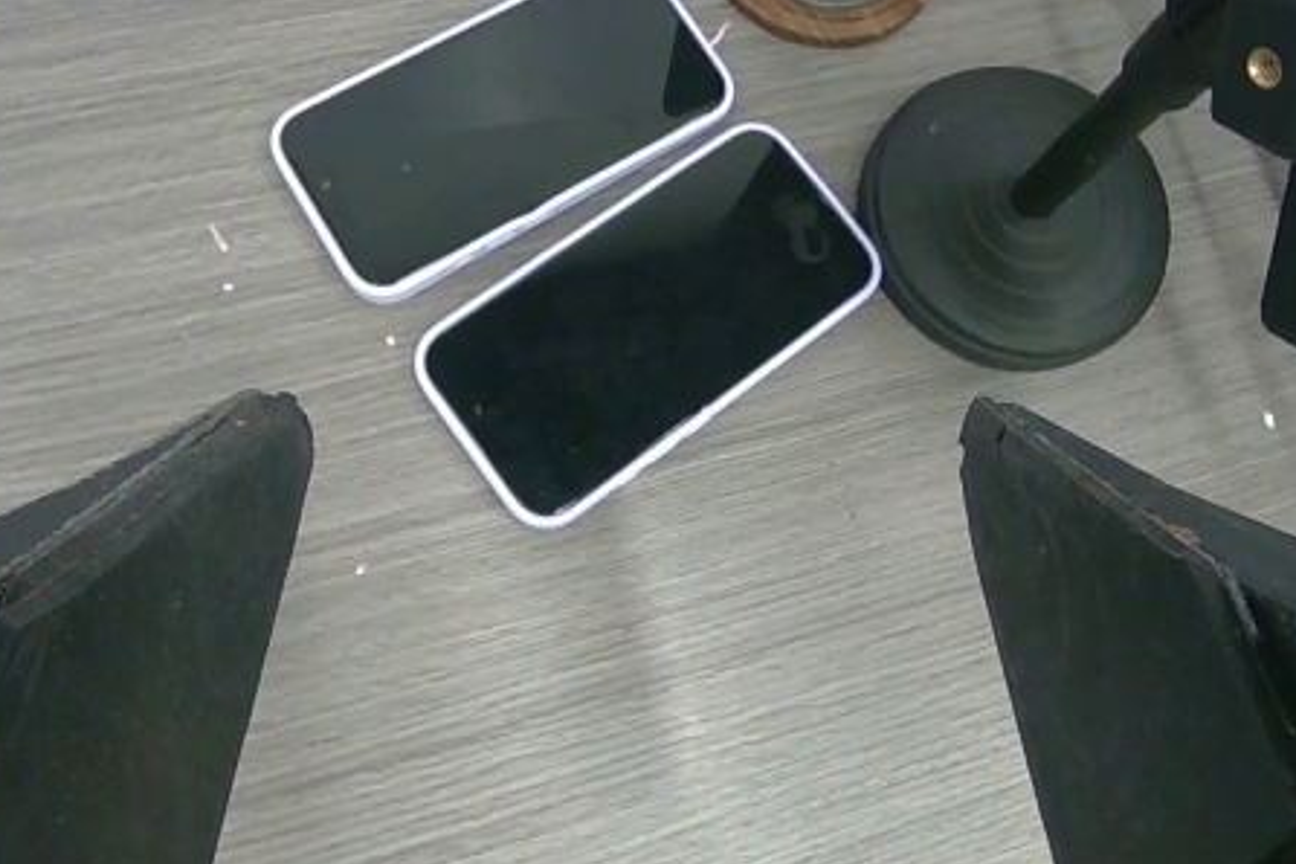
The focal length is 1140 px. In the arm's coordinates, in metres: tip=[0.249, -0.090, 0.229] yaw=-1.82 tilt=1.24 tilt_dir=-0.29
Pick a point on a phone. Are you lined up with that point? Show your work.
Phone: pixel (471, 137)
Going straight down, the gripper lands at: (562, 588)
Offset right in the picture ≈ -0.034 m
Offset up in the picture ≈ 0.146 m
Picture right, in the arm's axes = (cos(yaw), sin(yaw)) = (cos(-1.82), sin(-1.82)) = (-0.247, -0.969)
Picture up, in the arm's axes = (-sin(yaw), cos(yaw)) = (0.969, -0.247)
Move = offset right × picture right + offset up × picture up = -0.034 × (-0.247, -0.969) + 0.146 × (0.969, -0.247) = (0.150, -0.003) m
Goal = tip + move = (0.249, -0.090) + (0.150, -0.003) = (0.399, -0.093) m
Distance to move = √(0.150² + (-0.003)²) = 0.150 m
Lined up (within 0.02 m)? 0.150 ≥ 0.02, so no
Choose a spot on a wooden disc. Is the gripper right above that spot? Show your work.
Wooden disc: pixel (824, 27)
Going straight down, the gripper lands at: (562, 588)
Offset right in the picture ≈ 0.092 m
Offset up in the picture ≈ 0.200 m
Picture right, in the arm's axes = (cos(yaw), sin(yaw)) = (cos(-1.82), sin(-1.82)) = (-0.247, -0.969)
Picture up, in the arm's axes = (-sin(yaw), cos(yaw)) = (0.969, -0.247)
Move = offset right × picture right + offset up × picture up = 0.092 × (-0.247, -0.969) + 0.200 × (0.969, -0.247) = (0.171, -0.139) m
Goal = tip + move = (0.249, -0.090) + (0.171, -0.139) = (0.420, -0.229) m
Distance to move = √(0.171² + (-0.139)²) = 0.220 m
Lined up (within 0.02 m)? 0.220 ≥ 0.02, so no
